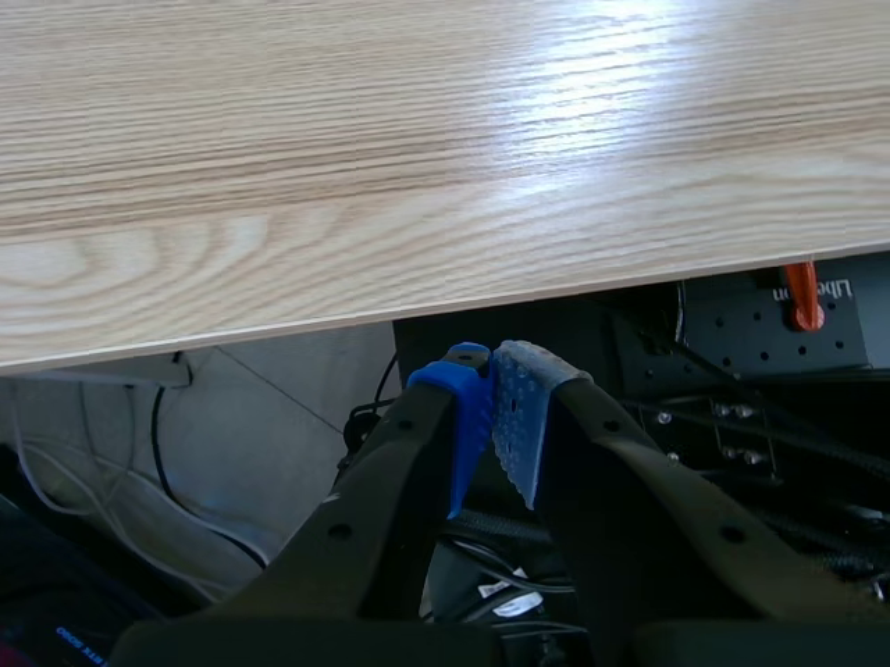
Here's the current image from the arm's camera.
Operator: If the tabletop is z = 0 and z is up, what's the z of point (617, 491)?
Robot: 8.2 centimeters
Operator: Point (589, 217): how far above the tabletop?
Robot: 0.0 centimeters
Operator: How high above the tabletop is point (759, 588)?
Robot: 10.6 centimeters
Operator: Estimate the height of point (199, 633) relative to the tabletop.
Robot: 11.5 centimeters
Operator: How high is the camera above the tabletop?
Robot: 16.1 centimeters
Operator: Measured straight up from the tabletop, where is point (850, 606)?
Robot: 10.8 centimeters
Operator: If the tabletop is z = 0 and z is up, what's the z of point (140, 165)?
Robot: 0.0 centimeters
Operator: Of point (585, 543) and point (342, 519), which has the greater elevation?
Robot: point (342, 519)
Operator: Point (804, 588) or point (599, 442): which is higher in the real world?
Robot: point (804, 588)
